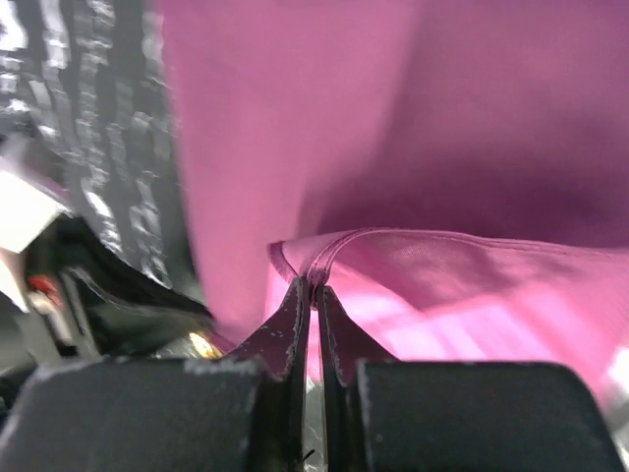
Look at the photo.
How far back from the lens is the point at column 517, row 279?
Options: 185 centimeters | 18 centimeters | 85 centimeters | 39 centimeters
18 centimeters
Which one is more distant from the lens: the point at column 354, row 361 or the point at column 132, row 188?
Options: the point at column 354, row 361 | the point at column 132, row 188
the point at column 132, row 188
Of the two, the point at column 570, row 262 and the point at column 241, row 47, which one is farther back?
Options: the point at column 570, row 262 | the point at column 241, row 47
the point at column 241, row 47
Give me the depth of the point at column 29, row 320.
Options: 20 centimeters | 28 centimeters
20 centimeters
